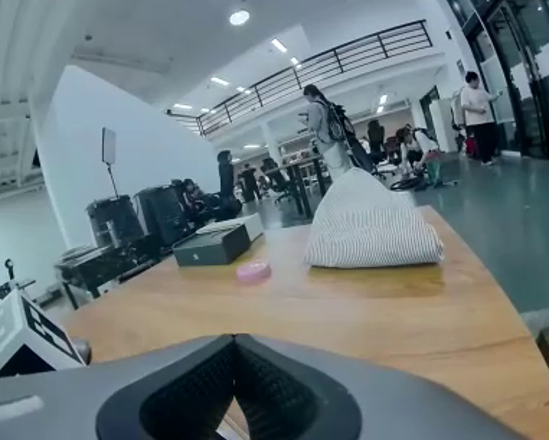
Operator: Work out how far the spot at <59, 137> is from the camera's viewpoint.
A: 106.1 cm
B: 168.7 cm
Robot: B: 168.7 cm
Operator: From this vantage point, how far off is the spot at <424, 247>?
A: 14.8 cm
B: 6.7 cm
C: 32.4 cm
Robot: C: 32.4 cm
Operator: Taking 19 cm as the threshold, is the spot at <182, 303> beyond it from the camera?
A: No
B: Yes
Robot: B: Yes
Operator: How much distance separates the camera from the spot at <244, 284>?
A: 19.6 cm
B: 30.5 cm
C: 47.3 cm
Robot: C: 47.3 cm
Operator: Estimate the true distance between the spot at <182, 303> and the spot at <424, 247>.
A: 48.8 cm
B: 31.0 cm
C: 19.7 cm
Robot: A: 48.8 cm
